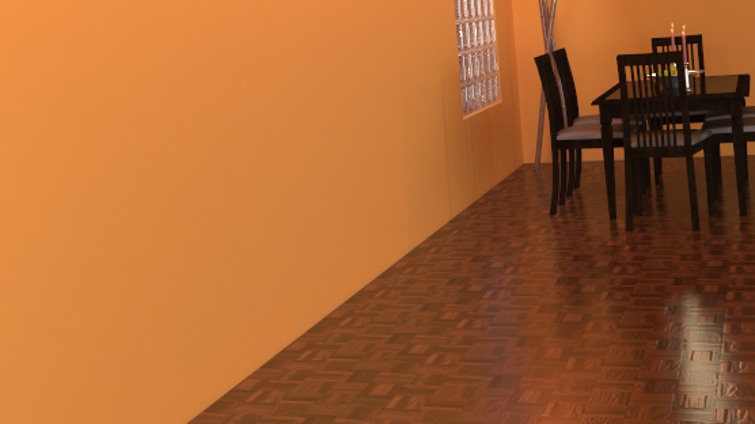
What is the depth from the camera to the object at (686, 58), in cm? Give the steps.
Opposite edges: (682, 25), (690, 90)
Actual size across the line of sight ≈ 32.0 cm
Size in the image = √((690 − 682)² + (90 − 25)²) = 65 px
Focal length ≈ 1200 px
Depth = focal length × actual size / size in the image = 1200 × 32.0 / 65 = 590.8 cm
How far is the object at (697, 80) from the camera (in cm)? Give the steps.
Opposite edges: (635, 80), (706, 80)
Actual size across the line of sight ≈ 36.4 cm
Size in the image = 706 − 635 = 71 px
Depth = focal length × actual size / size in the image = 1200 × 36.4 / 71 = 615.2 cm
